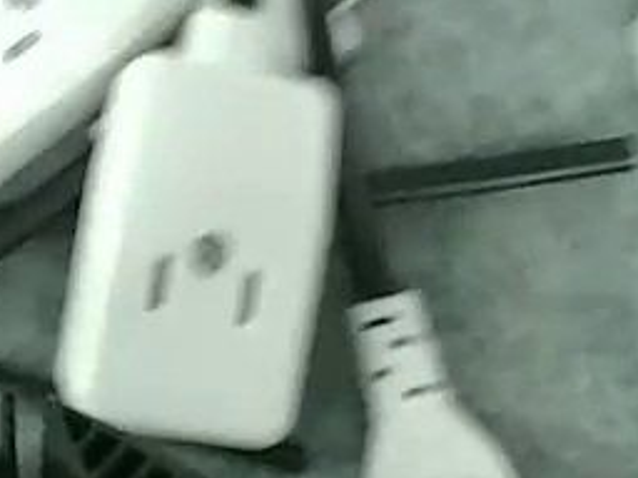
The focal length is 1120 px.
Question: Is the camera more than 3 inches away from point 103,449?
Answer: yep

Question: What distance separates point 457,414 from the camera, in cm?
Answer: 16.2 centimeters, roughly.

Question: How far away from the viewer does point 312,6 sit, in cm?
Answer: Looks like 16.2 centimeters.

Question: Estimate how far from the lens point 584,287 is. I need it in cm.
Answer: It's 17.8 centimeters away.

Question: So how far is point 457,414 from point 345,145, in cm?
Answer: Estimated: 4.2 centimeters.

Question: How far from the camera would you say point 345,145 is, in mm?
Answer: About 169 millimeters.

